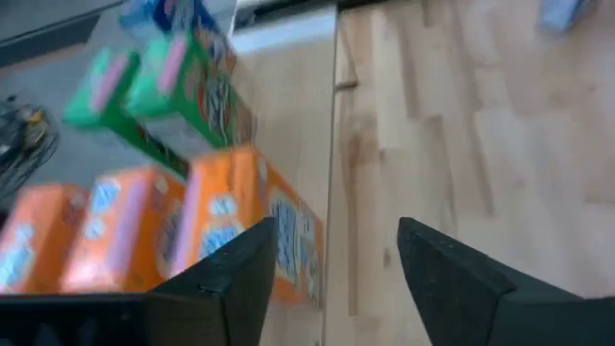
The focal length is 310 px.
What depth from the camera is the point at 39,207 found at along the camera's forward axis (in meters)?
0.198

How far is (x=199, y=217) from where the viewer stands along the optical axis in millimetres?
153

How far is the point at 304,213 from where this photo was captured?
9.31 inches

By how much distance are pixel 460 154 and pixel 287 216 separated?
0.989ft

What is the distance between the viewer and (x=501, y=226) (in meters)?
0.356

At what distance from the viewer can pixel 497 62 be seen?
452 mm

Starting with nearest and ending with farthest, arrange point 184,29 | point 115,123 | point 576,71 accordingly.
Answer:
1. point 115,123
2. point 184,29
3. point 576,71

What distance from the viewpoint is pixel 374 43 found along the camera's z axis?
544mm

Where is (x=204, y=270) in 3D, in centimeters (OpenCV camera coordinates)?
(-2.3, 2.1, 6.8)

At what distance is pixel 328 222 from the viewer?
26.9cm

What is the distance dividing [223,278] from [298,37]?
1.227ft

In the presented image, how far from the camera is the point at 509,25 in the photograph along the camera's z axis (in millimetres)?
474

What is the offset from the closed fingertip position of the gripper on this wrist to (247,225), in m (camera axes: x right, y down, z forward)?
(-0.040, 0.005, 0.040)

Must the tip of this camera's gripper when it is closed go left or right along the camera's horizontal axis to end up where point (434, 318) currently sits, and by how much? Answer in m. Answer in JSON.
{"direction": "right", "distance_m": 0.022}

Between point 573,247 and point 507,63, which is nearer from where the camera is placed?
point 573,247

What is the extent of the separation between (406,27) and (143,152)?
0.474 m

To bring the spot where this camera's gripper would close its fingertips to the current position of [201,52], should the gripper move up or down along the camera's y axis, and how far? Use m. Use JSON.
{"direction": "up", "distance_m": 0.119}

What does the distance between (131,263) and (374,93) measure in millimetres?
426

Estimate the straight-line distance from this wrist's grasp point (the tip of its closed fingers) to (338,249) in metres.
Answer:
0.304

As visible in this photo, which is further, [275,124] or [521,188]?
[521,188]

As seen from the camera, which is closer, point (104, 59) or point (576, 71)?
point (104, 59)

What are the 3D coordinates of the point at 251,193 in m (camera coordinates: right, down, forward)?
(-0.030, 0.009, 0.159)

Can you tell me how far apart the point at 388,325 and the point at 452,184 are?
189 millimetres

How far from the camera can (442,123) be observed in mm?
437

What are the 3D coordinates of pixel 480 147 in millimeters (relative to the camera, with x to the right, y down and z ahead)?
(223, -37, 404)

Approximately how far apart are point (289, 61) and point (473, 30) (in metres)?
0.322

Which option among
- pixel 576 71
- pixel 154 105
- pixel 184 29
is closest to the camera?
pixel 154 105
